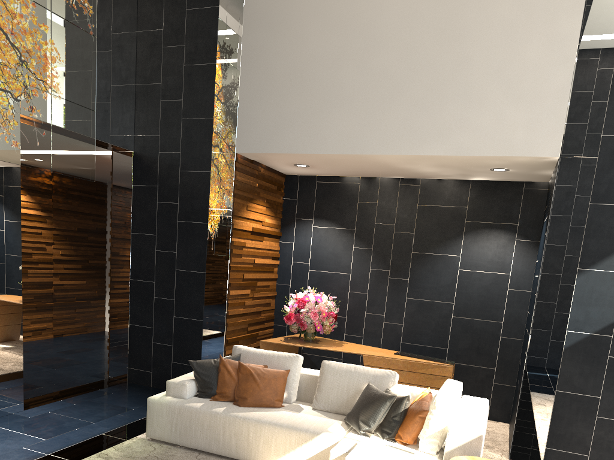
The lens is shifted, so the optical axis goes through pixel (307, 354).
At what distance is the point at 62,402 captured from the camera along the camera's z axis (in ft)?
18.2

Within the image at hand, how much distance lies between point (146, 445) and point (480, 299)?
4079 mm

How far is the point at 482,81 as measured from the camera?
4.64 m

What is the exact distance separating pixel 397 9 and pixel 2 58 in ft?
11.2

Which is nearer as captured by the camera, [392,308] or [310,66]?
[310,66]

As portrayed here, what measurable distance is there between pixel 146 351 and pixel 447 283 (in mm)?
3783

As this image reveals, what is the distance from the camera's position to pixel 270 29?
5280 mm

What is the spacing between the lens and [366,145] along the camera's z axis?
16.7 feet

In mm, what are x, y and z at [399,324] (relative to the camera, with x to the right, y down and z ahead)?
(1161, -375, 6520)

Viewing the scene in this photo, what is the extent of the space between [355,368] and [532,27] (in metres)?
3.30

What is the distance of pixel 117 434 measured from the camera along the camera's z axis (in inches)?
188

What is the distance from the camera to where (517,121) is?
4.58 meters

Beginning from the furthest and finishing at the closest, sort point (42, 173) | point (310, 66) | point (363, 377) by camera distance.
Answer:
1. point (42, 173)
2. point (310, 66)
3. point (363, 377)

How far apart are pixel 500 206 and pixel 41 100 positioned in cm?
467

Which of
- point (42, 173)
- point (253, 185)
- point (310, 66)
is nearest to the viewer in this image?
point (310, 66)

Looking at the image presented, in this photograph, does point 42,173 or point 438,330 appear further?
point 42,173

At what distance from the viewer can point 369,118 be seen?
16.6ft

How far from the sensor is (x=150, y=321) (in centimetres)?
634

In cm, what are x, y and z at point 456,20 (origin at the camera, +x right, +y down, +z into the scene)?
(135, -300, 465)

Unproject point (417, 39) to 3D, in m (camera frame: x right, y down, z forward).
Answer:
(1.02, -2.92, 4.79)

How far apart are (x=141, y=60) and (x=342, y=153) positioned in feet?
8.82

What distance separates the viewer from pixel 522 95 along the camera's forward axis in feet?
14.9
